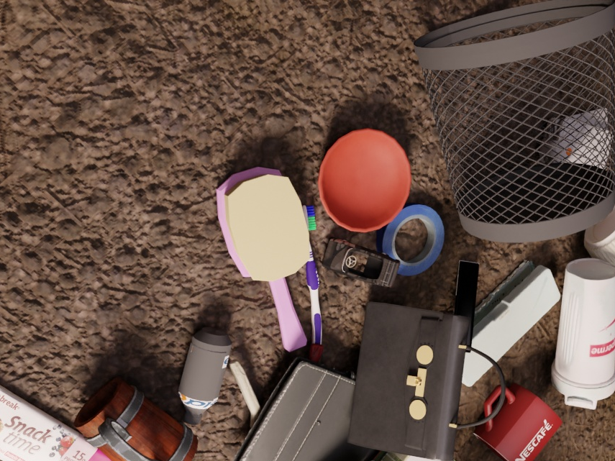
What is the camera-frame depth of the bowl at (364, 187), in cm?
79.2
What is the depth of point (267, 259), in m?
0.744
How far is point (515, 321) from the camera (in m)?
0.899
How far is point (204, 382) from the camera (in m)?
0.731
